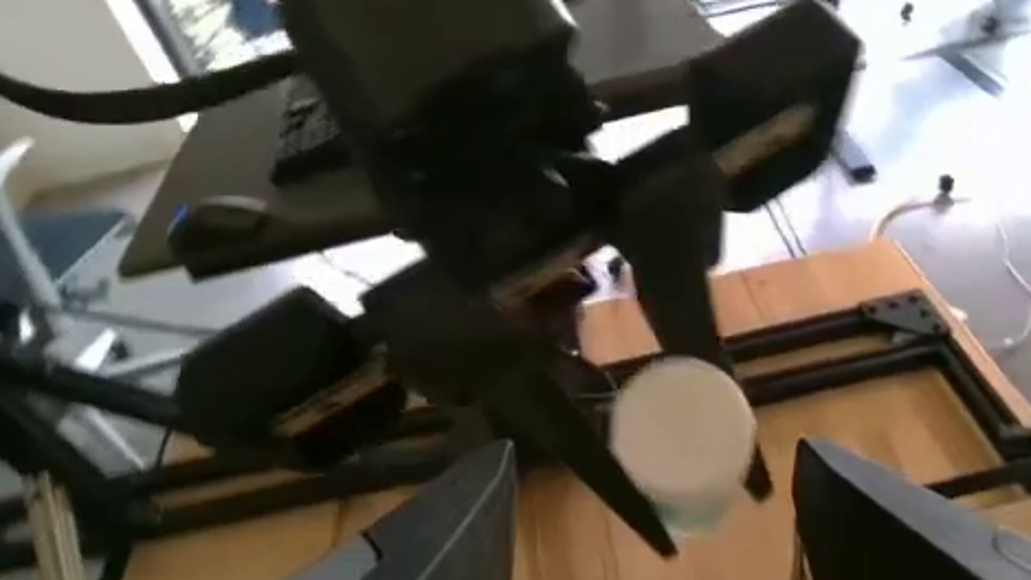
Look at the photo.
If this photo were flipped left to right, which half would the white cap near (684, 420) appear in, right or left?
=> left
In a left-to-right mirrored copy of this picture, which half holds the white cap near (684, 420): left or right?
=> left
